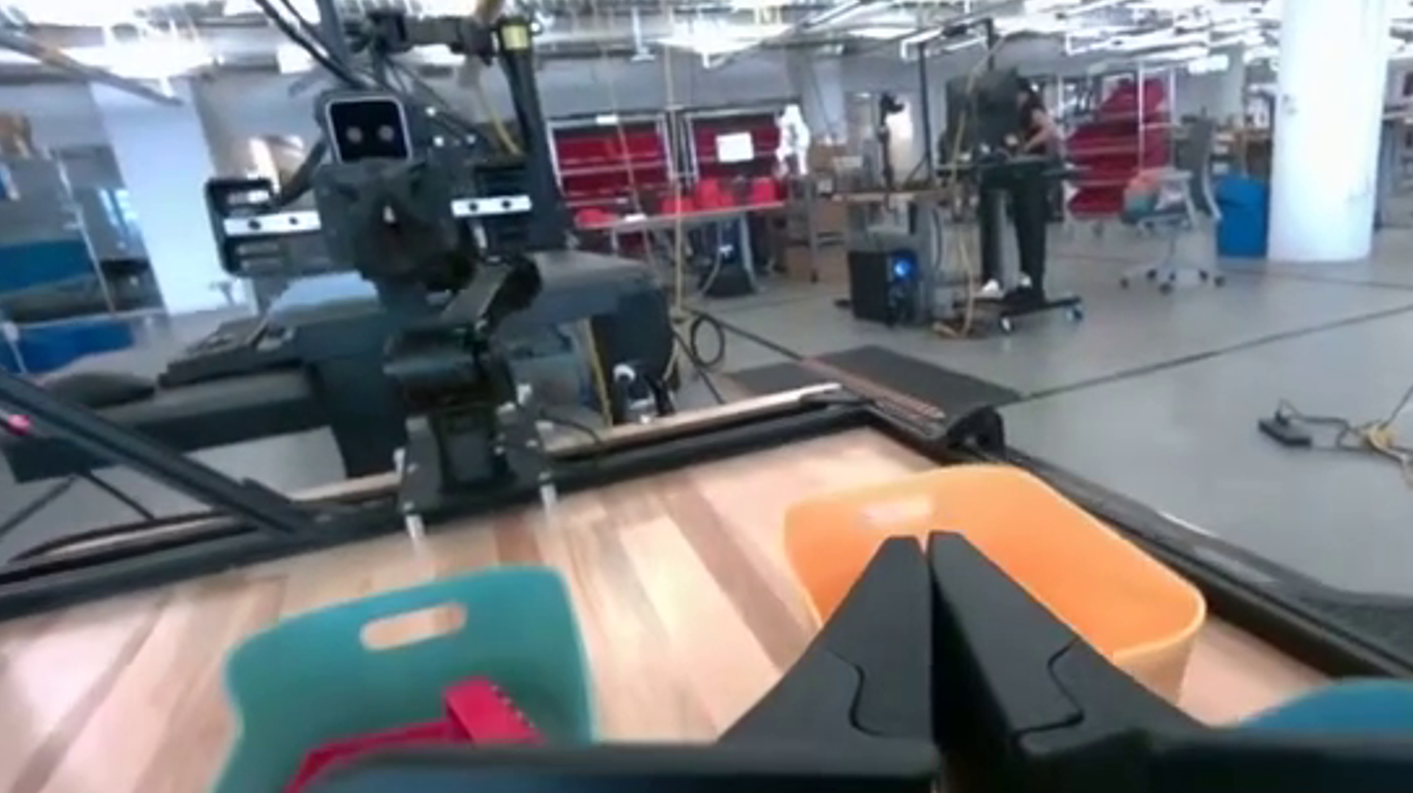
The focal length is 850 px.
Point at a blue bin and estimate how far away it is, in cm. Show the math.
Location: (1242, 191)
Edge pixels: (1242, 178), (1242, 256)
Size in pixels = 256 - 178 = 78 px
Real size ≈ 51.4 cm
Depth = focal length · real size / size in pixels = 850 · 51.4 / 78 = 560.1 cm
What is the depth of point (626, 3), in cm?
468.6
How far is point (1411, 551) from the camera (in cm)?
214.7
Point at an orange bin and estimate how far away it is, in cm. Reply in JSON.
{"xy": [1109, 590], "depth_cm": 39.7}
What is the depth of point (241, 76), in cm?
423.8
